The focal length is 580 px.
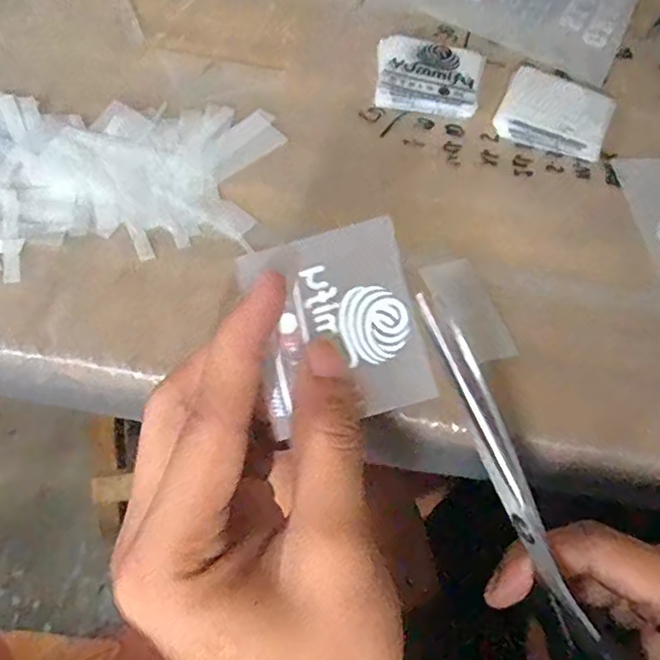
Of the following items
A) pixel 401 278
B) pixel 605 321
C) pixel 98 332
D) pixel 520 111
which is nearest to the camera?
pixel 401 278

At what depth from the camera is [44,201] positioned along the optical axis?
26.6 cm

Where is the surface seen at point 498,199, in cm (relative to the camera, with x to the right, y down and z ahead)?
(8.6, -6.7, 29.5)

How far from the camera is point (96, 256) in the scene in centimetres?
25.5

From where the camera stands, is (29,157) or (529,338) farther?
(29,157)

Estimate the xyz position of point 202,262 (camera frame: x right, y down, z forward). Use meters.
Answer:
(-0.057, -0.030, 0.258)

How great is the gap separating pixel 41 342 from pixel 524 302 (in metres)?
0.21

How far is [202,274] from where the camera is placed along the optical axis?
25.5 cm

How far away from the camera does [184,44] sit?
0.33m

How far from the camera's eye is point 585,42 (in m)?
0.36

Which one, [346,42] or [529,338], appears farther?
[346,42]

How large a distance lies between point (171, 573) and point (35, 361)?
0.414 ft

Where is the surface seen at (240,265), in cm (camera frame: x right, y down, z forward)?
(-2.6, -1.9, 17.1)

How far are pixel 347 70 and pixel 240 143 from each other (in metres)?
0.09

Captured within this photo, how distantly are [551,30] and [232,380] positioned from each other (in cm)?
33.4

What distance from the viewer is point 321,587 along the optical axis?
150 mm

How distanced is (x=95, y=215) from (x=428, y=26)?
235 mm

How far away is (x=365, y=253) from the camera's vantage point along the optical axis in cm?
18.6

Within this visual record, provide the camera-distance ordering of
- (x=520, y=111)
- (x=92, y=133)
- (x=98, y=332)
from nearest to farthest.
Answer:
(x=98, y=332), (x=92, y=133), (x=520, y=111)

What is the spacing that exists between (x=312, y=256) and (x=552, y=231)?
158 millimetres

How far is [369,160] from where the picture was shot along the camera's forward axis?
0.30 meters

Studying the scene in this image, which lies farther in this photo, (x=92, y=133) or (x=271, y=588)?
(x=92, y=133)

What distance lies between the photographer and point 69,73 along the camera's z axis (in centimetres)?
31.4
